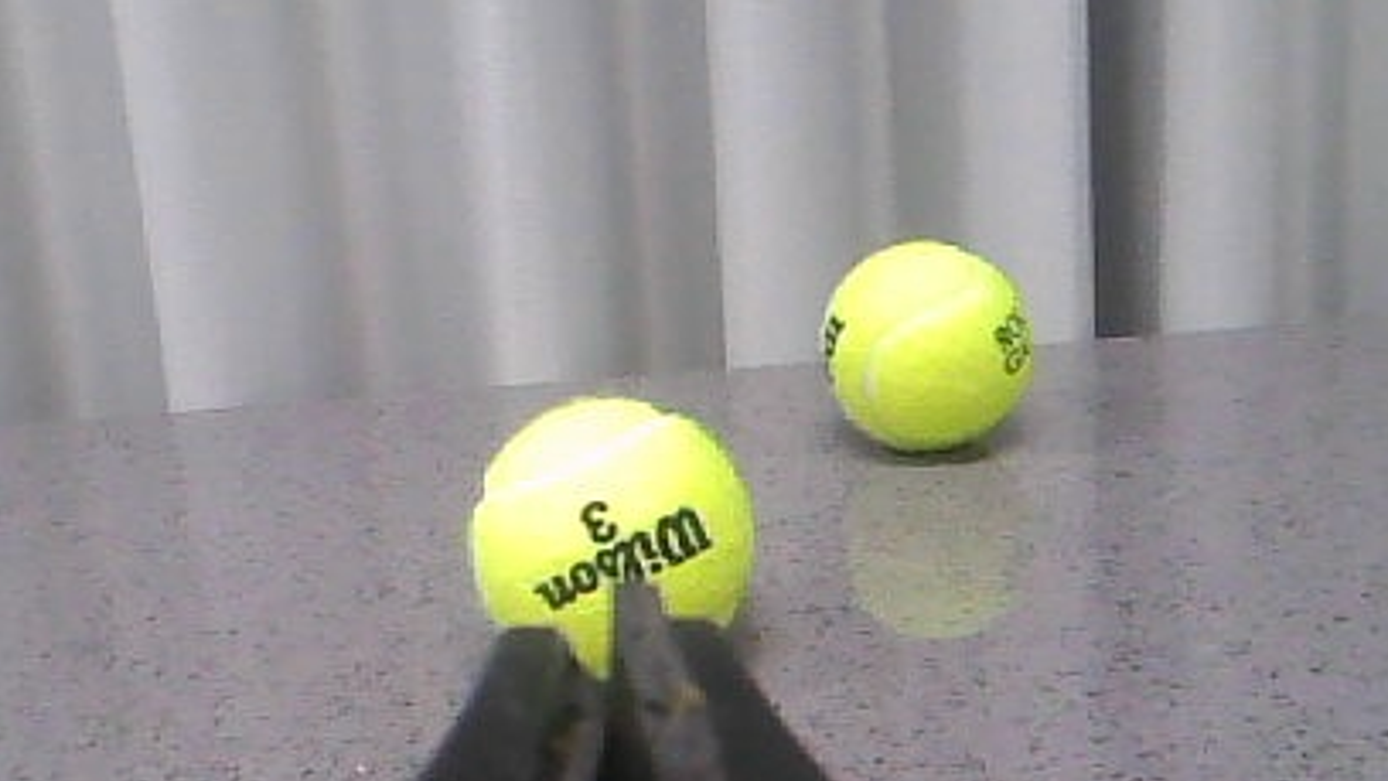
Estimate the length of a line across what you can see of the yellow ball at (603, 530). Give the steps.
Real span ≈ 6.5 cm
Edge pixels: (479, 582), (737, 475)
Span in the image = √((737 - 479)² + (582 - 475)²) = 279 px
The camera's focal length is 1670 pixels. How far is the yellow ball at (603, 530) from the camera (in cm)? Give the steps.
Depth = focal length × real span / span in the image = 1670 × 6.5 / 279 = 38.9 cm
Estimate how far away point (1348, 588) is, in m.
0.413
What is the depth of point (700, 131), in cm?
66.0
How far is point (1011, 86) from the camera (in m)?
0.640
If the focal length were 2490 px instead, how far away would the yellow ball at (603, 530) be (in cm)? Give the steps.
Depth = focal length × real span / span in the image = 2490 × 6.5 / 279 = 58.0 cm
